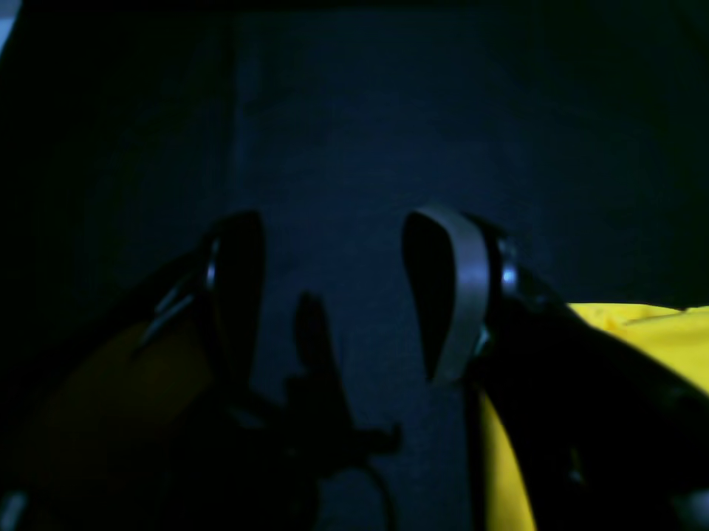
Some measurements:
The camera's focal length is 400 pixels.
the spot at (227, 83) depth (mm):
388
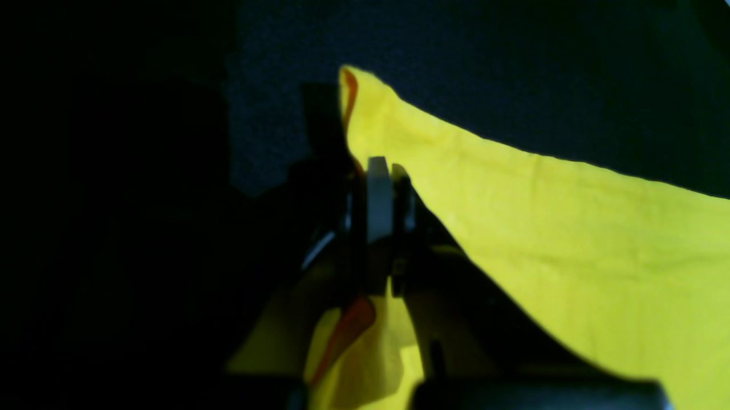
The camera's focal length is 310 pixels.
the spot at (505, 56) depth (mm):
178
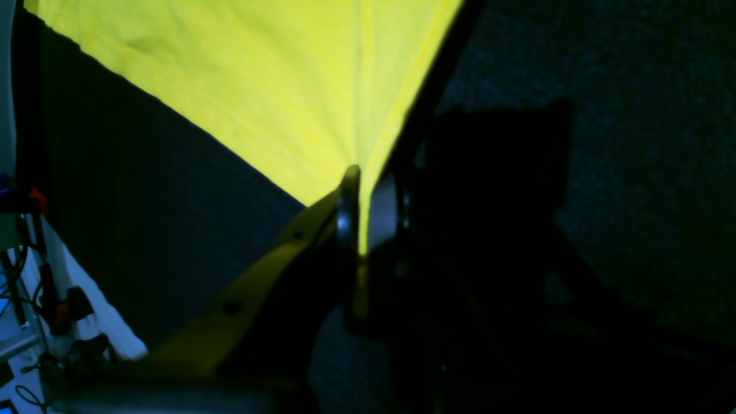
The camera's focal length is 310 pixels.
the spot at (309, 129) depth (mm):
133
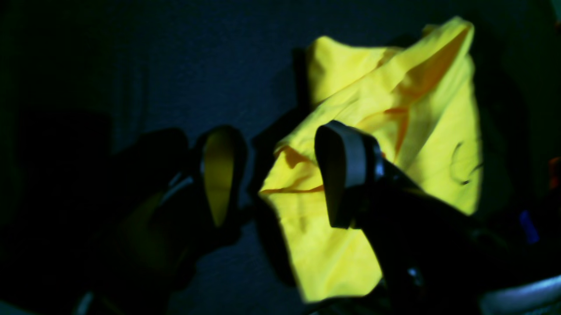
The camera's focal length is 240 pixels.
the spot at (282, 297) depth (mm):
193
